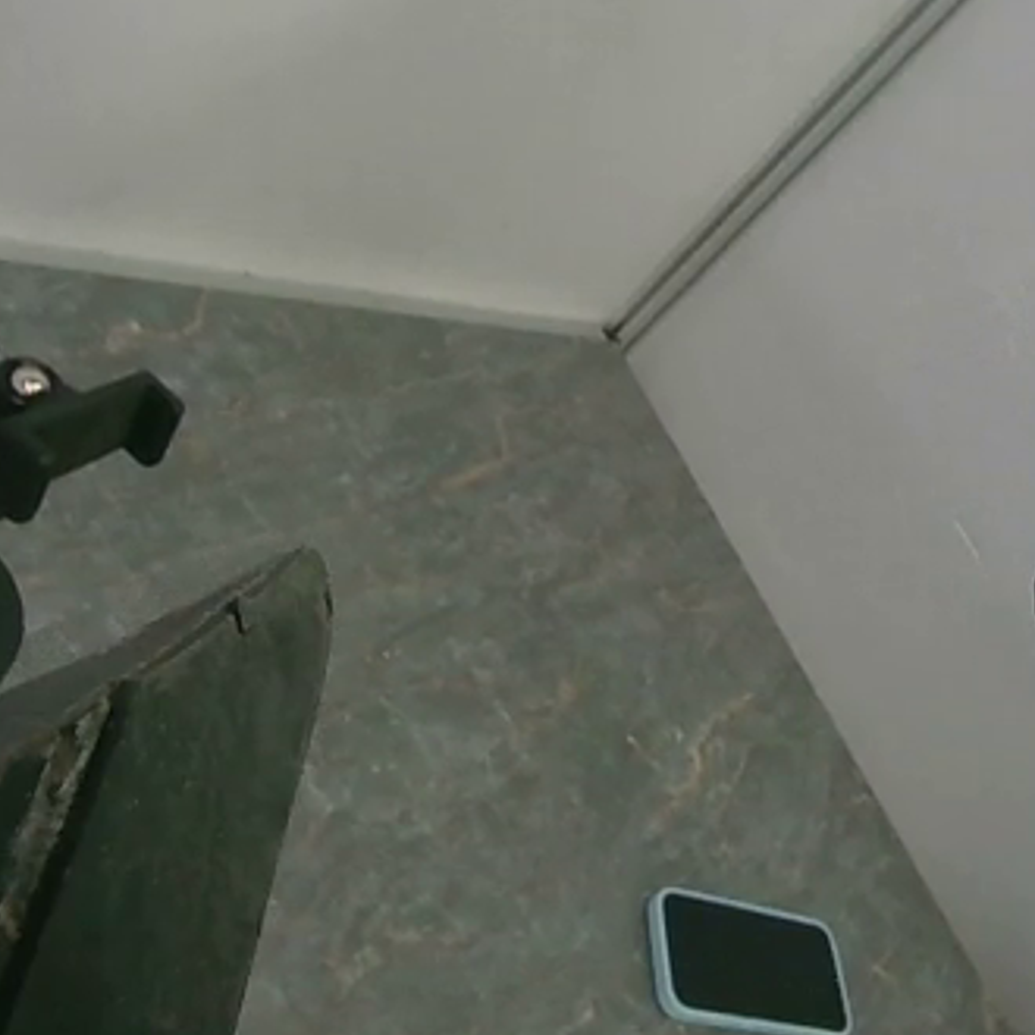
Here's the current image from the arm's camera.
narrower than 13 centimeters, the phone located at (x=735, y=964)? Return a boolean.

true

